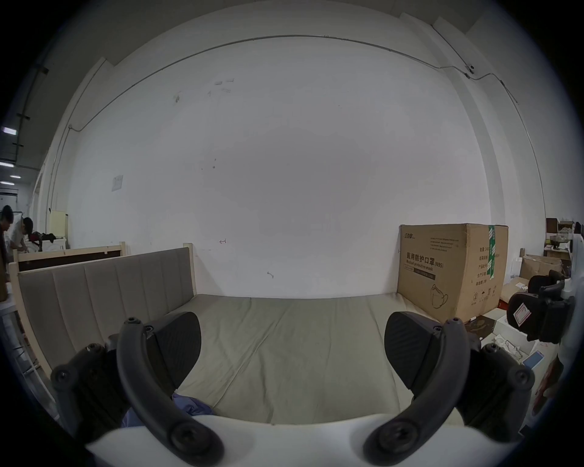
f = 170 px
Q: please estimate depth for pixel (286, 265)
Use cm. Number only.
A: 113.4
Q: please estimate depth for pixel (429, 280)
Use cm. Number only.
A: 74.5
Q: please estimate depth for pixel (290, 122)
Use cm. Number only.
A: 111.0
Q: please estimate depth for pixel (417, 179)
Use cm. Number only.
A: 108.5
Q: please estimate depth for pixel (431, 248)
Use cm. Number only.
A: 75.5
Q: please estimate depth for pixel (436, 298)
Use cm. Number only.
A: 66.8
Q: Give me the direct distance from pixel (195, 147) to pixel (436, 298). Use cm. Number only.
A: 191.3
